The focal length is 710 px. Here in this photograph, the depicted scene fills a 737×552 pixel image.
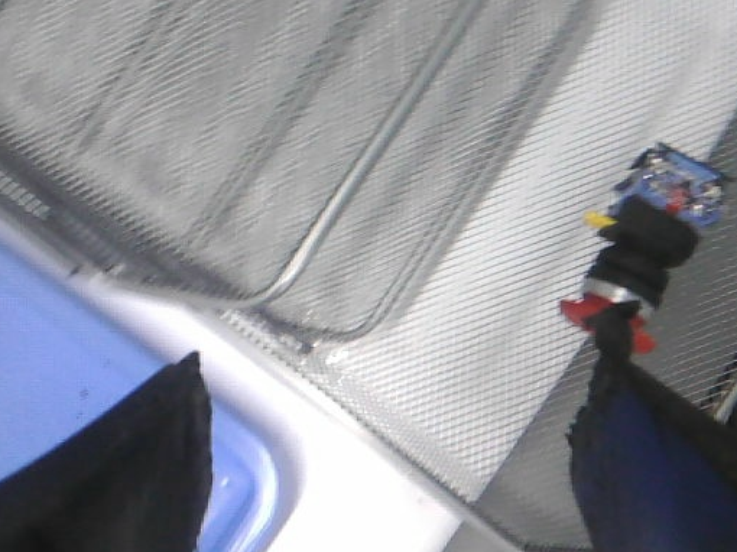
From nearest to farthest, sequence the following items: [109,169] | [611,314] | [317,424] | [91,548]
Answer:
1. [91,548]
2. [611,314]
3. [109,169]
4. [317,424]

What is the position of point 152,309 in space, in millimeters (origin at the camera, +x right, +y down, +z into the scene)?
(-127, 20, 425)

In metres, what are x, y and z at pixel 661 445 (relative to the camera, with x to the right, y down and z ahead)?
(0.037, 0.021, 0.090)

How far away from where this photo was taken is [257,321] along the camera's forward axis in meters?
0.289

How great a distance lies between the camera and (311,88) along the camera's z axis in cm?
40.9

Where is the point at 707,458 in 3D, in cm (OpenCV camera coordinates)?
(3.8, 2.1, 8.1)

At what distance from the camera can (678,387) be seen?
0.346 metres

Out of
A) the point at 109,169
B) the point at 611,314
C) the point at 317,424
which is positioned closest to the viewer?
the point at 611,314

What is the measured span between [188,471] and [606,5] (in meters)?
0.378

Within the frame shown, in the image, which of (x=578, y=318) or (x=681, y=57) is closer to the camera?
(x=578, y=318)

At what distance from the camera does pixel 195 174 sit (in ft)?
1.283

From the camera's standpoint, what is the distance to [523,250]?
394 mm

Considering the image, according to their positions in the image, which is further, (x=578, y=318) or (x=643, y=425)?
(x=578, y=318)

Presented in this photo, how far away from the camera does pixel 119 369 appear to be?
16.53 inches

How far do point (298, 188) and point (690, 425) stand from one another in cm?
33.8

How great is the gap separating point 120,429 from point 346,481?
1.063 feet

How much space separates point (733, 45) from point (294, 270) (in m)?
0.286

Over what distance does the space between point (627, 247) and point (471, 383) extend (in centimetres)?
14.7

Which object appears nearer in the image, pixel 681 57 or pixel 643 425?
pixel 643 425

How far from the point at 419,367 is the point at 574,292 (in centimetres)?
9.5

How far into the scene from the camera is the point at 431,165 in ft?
1.334

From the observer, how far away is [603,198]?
387mm

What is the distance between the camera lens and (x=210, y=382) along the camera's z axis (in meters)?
0.411
